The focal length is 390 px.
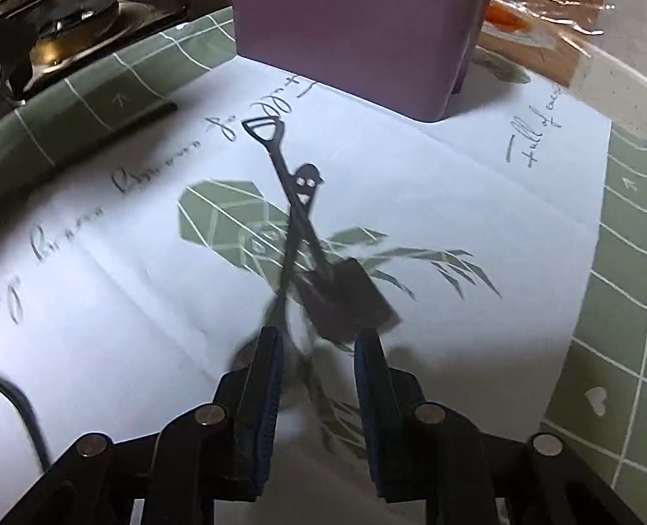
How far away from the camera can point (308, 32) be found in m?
0.240

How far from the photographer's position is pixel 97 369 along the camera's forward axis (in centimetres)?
14.1

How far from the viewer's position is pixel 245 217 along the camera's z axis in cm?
19.2

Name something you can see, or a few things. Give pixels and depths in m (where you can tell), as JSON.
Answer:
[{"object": "crossed black fork", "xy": [304, 188], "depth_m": 0.207}, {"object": "small shovel-shaped spoon", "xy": [346, 297], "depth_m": 0.171}, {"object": "black cable", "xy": [7, 392]}]

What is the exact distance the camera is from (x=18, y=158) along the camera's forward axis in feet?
0.668

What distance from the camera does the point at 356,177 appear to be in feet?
0.703

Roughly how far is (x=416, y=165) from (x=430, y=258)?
0.067 m

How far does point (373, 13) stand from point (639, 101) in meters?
0.282

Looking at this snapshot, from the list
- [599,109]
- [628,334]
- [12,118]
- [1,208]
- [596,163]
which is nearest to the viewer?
[628,334]

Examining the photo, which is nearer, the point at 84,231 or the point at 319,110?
the point at 84,231

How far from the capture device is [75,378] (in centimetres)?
13.7

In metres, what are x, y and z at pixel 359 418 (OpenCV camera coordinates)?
(0.014, 0.059, 0.141)

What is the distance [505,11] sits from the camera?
0.983 ft

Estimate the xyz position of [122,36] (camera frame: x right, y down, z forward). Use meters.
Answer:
(-0.186, -0.205, 0.285)

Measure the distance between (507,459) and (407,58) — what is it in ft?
0.742

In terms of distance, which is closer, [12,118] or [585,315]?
[585,315]

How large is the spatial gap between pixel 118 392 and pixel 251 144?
0.156m

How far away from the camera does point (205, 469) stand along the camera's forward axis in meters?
0.067
